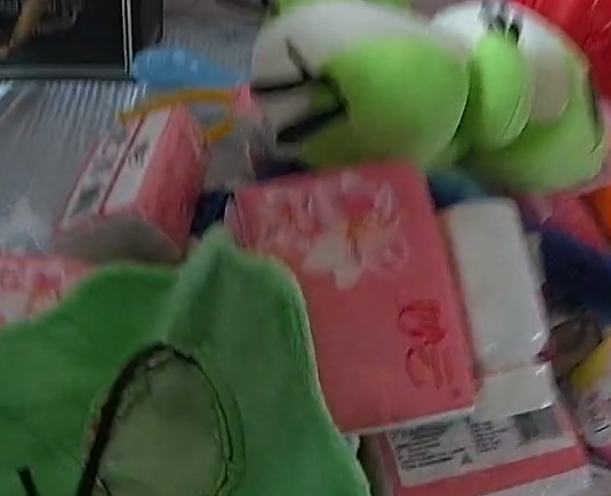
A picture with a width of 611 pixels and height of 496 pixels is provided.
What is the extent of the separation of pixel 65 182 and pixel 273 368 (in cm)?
29.0

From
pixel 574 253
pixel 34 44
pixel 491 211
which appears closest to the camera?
pixel 491 211

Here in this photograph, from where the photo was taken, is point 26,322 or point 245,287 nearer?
point 245,287

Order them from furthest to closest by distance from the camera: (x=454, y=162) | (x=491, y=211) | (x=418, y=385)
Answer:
(x=454, y=162)
(x=491, y=211)
(x=418, y=385)

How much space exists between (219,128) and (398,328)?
9.52 inches

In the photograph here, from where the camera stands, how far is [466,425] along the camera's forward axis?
28.2 centimetres

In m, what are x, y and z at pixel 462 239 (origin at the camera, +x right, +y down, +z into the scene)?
(0.075, -0.006, 0.275)

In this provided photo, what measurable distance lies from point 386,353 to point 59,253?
21.3 centimetres

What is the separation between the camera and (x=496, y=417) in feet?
0.86

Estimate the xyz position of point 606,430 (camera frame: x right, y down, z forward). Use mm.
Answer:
(201, 110, 335)

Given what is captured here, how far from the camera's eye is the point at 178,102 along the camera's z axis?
1.466 feet

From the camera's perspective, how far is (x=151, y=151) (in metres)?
0.36

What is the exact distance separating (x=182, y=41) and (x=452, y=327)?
0.50 metres

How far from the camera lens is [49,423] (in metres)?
0.25

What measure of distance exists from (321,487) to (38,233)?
28.1 centimetres

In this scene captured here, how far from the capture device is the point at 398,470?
0.26m

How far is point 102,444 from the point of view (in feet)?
0.78

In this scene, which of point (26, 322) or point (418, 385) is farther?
point (26, 322)

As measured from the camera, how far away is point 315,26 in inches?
10.74

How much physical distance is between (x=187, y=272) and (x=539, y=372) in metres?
0.18

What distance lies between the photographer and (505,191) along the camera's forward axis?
0.34 meters

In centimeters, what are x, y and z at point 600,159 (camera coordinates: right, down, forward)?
(17.7, -5.8, 31.9)
